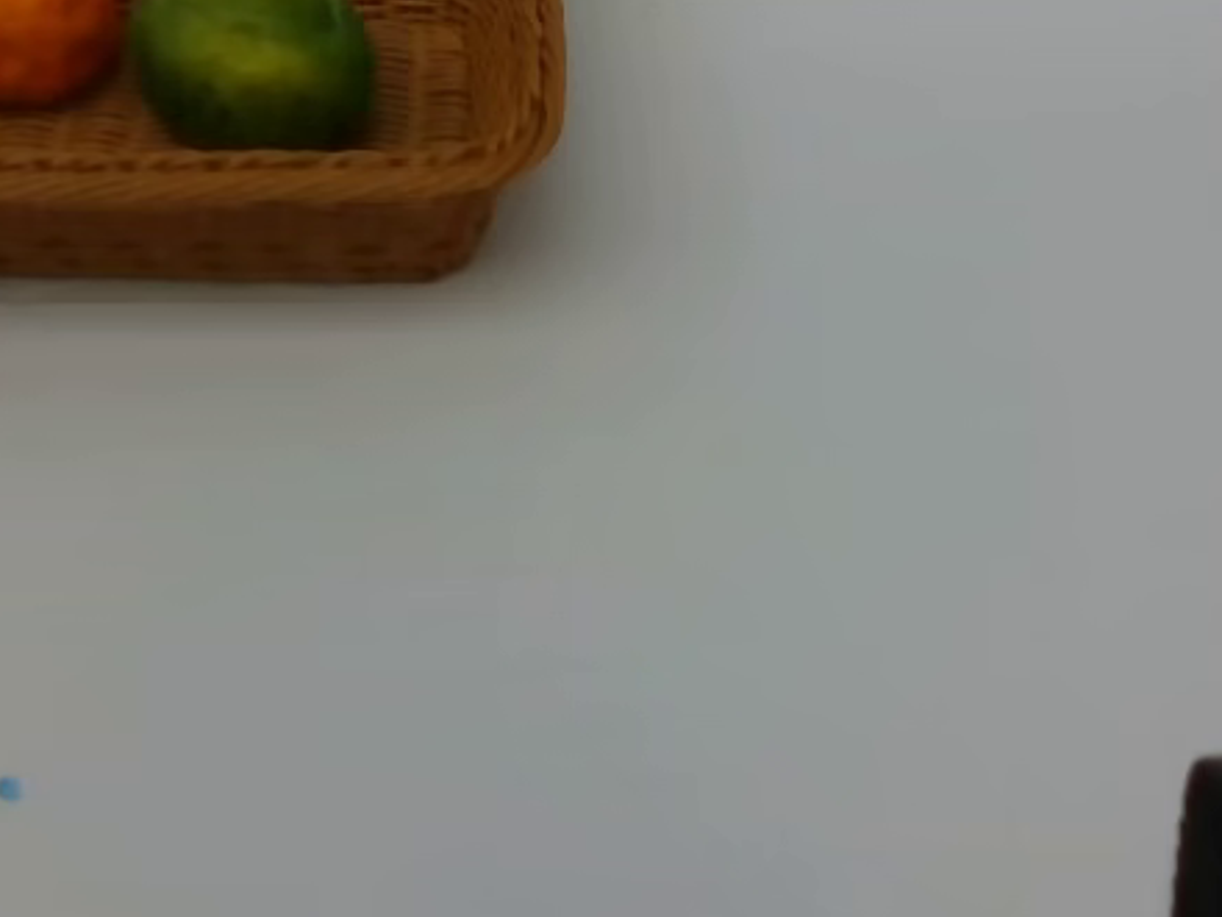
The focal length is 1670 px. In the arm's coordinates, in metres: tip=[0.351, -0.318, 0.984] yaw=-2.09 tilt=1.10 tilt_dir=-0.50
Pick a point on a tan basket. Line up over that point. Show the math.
Tan basket: at (81, 218)
Going straight down, the gripper lands: below the picture
Offset right in the picture ≈ -0.134 m
Offset up in the picture ≈ 0.324 m
Picture right, in the arm's axes = (cos(yaw), sin(yaw)) = (cos(-2.09), sin(-2.09)) = (-0.496, -0.868)
Picture up, in the arm's axes = (-sin(yaw), cos(yaw)) = (0.868, -0.496)
Move = offset right · picture right + offset up · picture up = -0.134 · (-0.496, -0.868) + 0.324 · (0.868, -0.496) = (0.348, -0.044) m
Target = tip + move = (0.351, -0.318) + (0.348, -0.044) = (0.699, -0.362) m
Distance to move = √(0.348² + (-0.044)²) = 0.351 m
Lined up to begin with (within 0.02 m)? 0.351 ≥ 0.02, so no
